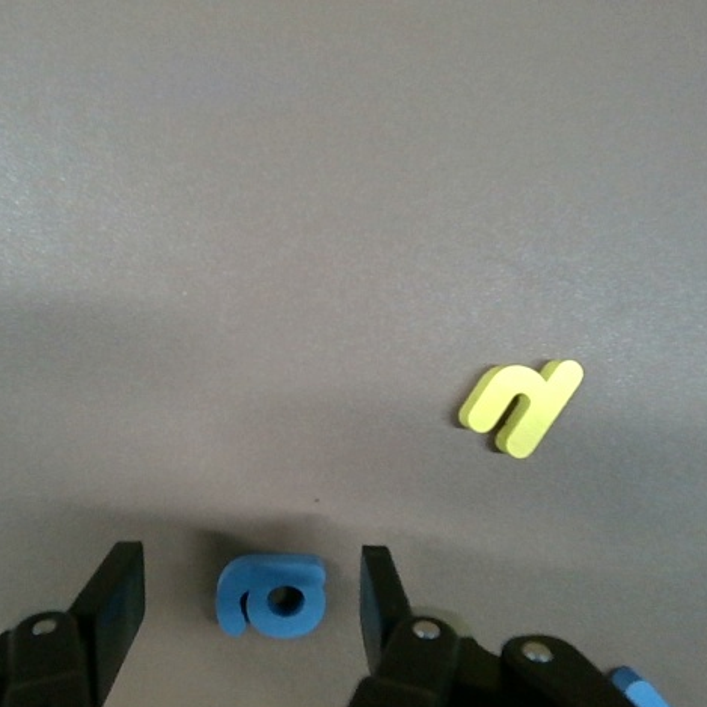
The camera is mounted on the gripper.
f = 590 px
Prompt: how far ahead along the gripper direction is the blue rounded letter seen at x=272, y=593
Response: 0.7 inches.

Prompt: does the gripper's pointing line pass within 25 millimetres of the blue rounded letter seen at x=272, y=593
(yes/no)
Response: Yes.

